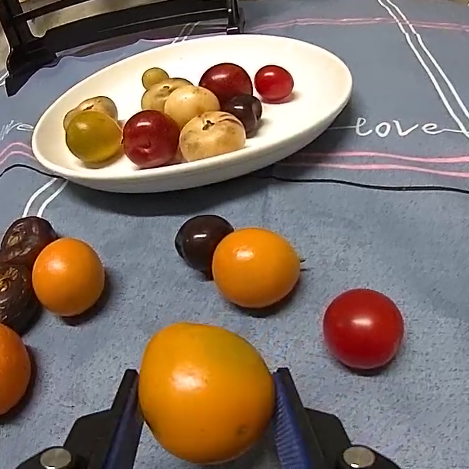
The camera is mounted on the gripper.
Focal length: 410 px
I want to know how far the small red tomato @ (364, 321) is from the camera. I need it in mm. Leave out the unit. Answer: 143
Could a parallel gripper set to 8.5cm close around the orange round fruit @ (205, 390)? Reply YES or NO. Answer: YES
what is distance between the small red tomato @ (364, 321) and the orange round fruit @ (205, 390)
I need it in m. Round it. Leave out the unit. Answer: 0.07
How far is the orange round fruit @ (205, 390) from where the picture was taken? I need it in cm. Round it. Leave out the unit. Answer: 10
